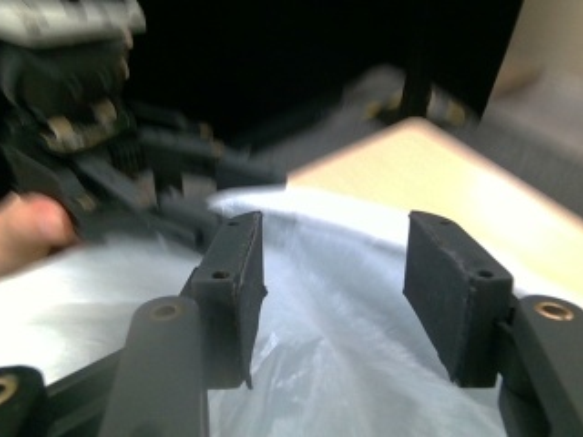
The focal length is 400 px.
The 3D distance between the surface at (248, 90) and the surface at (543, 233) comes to 1140 mm.
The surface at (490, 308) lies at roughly 74 mm from the camera.
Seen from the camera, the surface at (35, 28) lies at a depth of 177 mm.
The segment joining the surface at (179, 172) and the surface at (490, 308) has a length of 183 mm.
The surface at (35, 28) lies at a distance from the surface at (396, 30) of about 1743 mm.
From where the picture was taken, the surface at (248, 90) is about 1401 mm away.
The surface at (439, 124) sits 1696 mm from the camera.
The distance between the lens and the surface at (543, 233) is 470 mm.
